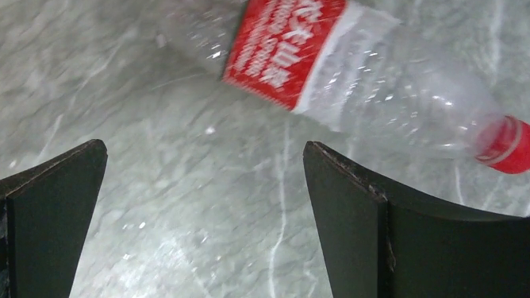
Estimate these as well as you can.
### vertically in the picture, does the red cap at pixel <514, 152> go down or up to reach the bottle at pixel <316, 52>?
up

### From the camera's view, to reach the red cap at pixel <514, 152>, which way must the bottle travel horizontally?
right

